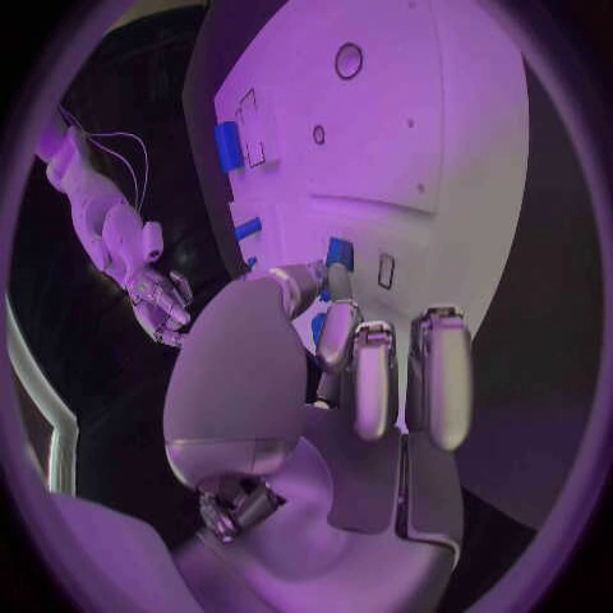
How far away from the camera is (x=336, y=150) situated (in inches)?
4.26

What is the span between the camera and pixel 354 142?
0.096 m

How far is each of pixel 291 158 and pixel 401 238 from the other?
12.1 cm

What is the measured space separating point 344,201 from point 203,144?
17.00 inches

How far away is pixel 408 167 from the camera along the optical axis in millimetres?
80

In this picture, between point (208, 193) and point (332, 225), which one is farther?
point (208, 193)

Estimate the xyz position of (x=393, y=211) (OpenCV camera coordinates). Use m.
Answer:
(0.058, -0.051, 0.103)

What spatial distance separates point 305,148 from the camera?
0.128 m

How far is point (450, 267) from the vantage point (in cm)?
8.8

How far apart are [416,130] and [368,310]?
0.404 ft

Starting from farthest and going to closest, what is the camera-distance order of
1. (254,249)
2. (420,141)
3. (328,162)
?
1. (254,249)
2. (328,162)
3. (420,141)

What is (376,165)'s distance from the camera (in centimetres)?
9.4

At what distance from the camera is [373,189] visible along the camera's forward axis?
10.3 centimetres

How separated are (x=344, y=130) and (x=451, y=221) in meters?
0.086

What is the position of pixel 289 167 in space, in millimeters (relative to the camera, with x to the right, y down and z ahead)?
(-20, -112, 156)

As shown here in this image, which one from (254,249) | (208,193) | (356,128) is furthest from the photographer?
(208,193)

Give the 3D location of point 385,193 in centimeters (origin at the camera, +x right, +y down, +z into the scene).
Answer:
(5.1, -5.9, 9.9)

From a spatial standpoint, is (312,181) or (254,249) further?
(254,249)

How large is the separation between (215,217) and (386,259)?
523 mm

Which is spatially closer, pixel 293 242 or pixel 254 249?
pixel 293 242

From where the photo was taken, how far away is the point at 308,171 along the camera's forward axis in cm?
13.8

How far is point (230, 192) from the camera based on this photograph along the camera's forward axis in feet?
0.965

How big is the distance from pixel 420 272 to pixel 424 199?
41 millimetres
